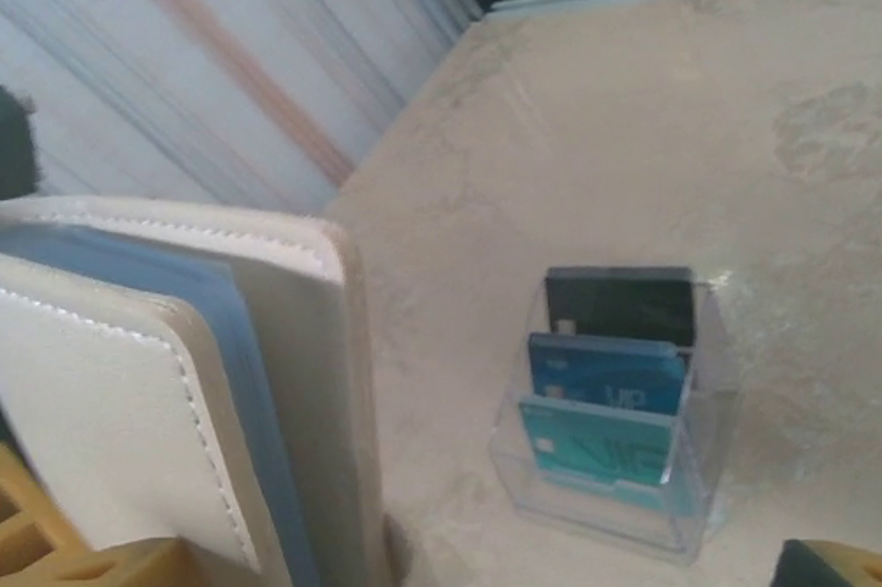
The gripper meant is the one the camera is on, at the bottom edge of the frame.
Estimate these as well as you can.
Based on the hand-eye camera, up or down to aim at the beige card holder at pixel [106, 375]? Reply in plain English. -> I'd say up.
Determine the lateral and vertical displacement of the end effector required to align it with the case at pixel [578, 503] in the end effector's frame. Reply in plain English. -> Move the gripper 4.8 cm right and 18.2 cm down.
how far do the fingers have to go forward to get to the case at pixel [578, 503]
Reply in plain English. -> That'd be 22.1 cm.
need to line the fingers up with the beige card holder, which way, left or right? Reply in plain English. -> It's left for the beige card holder.
